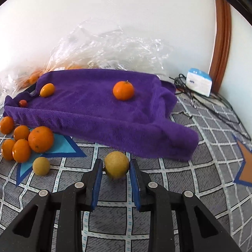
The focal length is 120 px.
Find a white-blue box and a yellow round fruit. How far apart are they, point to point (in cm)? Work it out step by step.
White-blue box: at (199, 81), depth ≈ 27.8 cm
Yellow round fruit: at (116, 164), depth ≈ 10.6 cm
Gap in the image plane ≈ 31.5 cm
Depth gap = 27.8 − 10.6 = 17.2 cm
Distance = √(gap in the image plane² + depth gap²) = √(31.5² + 17.2²) = 35.9 cm
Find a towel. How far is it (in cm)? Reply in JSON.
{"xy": [104, 112], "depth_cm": 20.6}
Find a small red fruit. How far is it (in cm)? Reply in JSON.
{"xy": [23, 103], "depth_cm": 21.5}
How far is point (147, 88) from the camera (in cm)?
26.2
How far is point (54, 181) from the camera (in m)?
0.122
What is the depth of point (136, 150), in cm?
14.7
